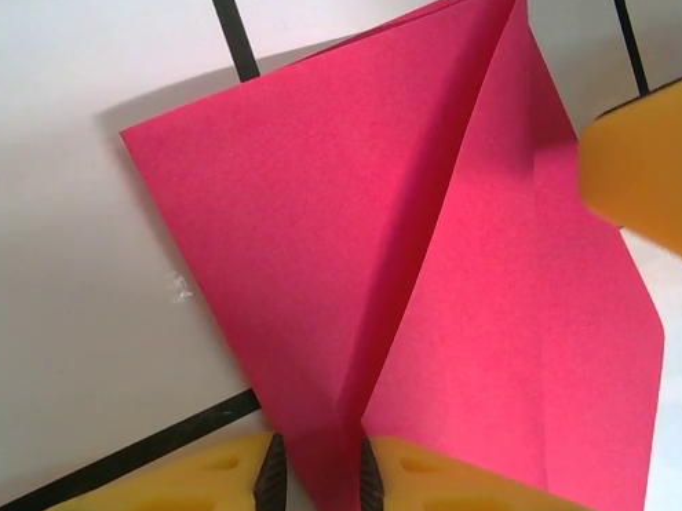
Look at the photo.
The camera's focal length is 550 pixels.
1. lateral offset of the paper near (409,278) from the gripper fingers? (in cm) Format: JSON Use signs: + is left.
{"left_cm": -1.7}
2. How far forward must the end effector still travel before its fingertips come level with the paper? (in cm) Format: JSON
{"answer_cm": 2.3}
